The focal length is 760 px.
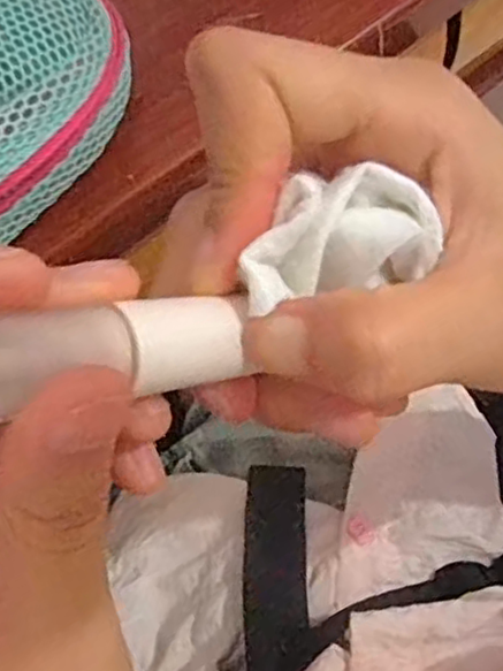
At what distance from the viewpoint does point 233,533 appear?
41.4cm

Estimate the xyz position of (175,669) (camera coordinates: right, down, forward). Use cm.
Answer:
(-3.7, 16.7, 38.9)

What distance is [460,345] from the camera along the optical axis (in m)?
0.13

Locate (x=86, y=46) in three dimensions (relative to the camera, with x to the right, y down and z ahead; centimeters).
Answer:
(-5.6, -10.0, 26.9)

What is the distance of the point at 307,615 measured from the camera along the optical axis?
375mm

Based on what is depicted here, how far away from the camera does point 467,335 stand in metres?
0.13

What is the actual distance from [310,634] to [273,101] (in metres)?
0.30

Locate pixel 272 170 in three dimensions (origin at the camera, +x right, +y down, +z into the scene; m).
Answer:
(0.004, -0.029, 0.135)

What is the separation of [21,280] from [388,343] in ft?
0.18

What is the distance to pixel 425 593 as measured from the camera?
1.283ft

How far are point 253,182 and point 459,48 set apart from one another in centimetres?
35.3

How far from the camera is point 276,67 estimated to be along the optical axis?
0.13m

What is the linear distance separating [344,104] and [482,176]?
31 millimetres

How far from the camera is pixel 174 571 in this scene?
422 millimetres

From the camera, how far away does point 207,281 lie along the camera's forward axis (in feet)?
0.46

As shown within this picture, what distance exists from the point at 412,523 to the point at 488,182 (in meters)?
0.30

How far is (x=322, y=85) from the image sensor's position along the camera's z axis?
0.13 metres
